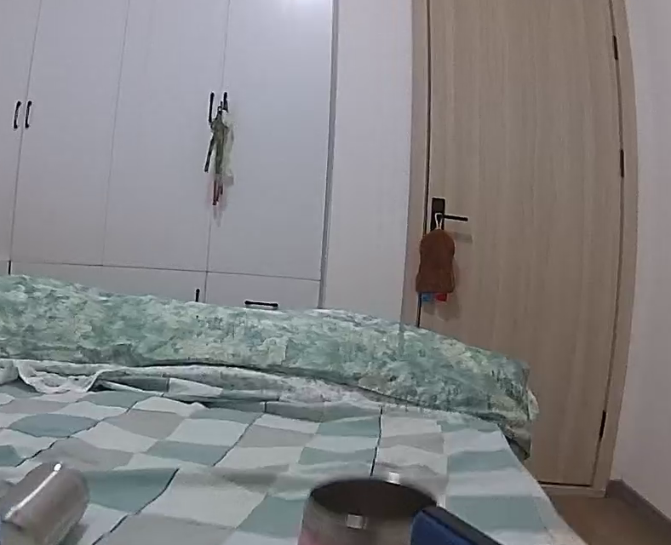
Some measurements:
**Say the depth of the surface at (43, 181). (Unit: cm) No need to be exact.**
I'd estimate 241 centimetres.

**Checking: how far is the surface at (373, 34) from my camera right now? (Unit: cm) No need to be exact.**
I'd estimate 238 centimetres.

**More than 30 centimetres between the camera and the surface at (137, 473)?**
Yes

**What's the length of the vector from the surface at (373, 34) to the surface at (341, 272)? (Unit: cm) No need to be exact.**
Somewhere around 95 centimetres.

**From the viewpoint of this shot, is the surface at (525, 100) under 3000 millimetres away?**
Yes

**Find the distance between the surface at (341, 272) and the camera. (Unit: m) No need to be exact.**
About 2.35 metres.

